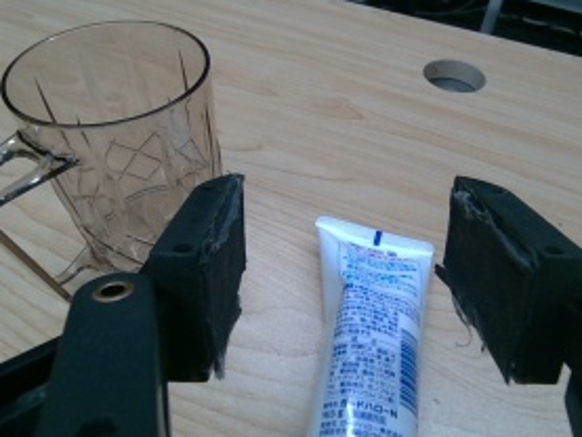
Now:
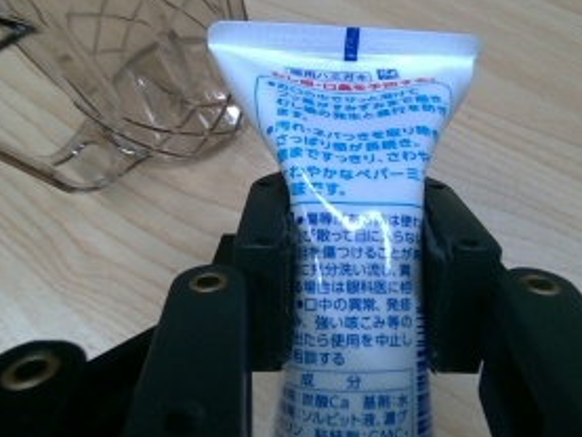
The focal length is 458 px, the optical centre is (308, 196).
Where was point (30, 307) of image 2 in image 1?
hidden
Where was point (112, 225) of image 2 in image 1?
hidden
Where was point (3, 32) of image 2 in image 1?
[55, 166]
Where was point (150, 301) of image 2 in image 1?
hidden
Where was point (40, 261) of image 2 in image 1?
hidden
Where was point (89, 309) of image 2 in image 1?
hidden
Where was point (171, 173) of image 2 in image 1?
hidden
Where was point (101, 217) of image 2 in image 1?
hidden
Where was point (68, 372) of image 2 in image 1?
on the gripper
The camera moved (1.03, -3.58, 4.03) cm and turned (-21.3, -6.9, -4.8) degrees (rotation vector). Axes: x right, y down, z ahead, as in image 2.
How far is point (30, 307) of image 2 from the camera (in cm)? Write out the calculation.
Match in image 1: hidden, so can't triangulate
Depth ≈ 17.1 cm
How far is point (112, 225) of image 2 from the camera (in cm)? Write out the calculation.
Match in image 1: hidden, so can't triangulate
Depth ≈ 18.2 cm
